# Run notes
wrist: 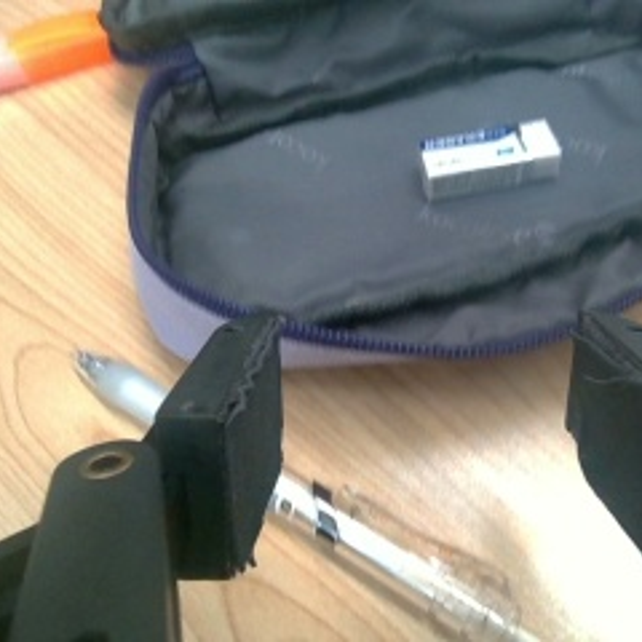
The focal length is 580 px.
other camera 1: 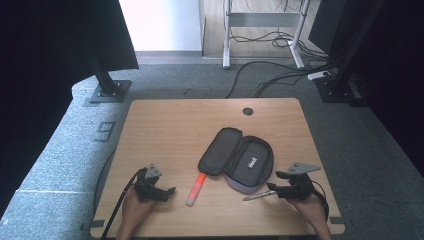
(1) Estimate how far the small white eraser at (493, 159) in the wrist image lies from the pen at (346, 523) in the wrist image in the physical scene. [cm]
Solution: 11.7 cm
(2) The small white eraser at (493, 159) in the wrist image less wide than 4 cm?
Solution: yes
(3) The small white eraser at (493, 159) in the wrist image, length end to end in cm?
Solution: 4.4 cm
